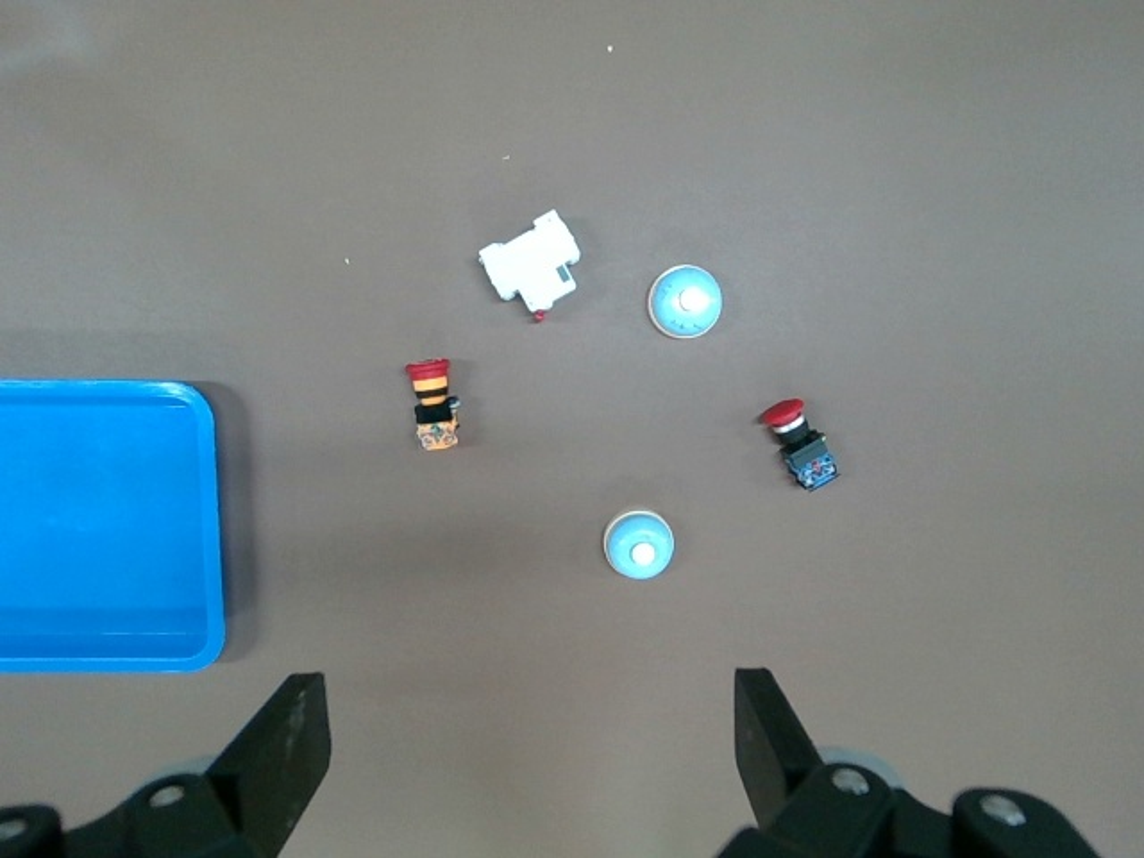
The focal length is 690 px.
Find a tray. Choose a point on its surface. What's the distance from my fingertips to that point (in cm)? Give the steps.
Where the fingertips would meet: at (530, 683), depth ≈ 16.4 cm
Tray: at (109, 474), depth ≈ 62.5 cm
Ahead = object depth − fingertip depth = 62.5 − 16.4 = 46.1 cm
Right of the fingertips ≈ -41.4 cm
Down from the fingertips ≈ -2.1 cm
Distance = √(ahead² + right² + down²) = √(46.1² + (-41.4)² + (-2.1)²) = 62.0 cm
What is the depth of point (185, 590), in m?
0.640
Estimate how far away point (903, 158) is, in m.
0.605
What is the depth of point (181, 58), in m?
0.586
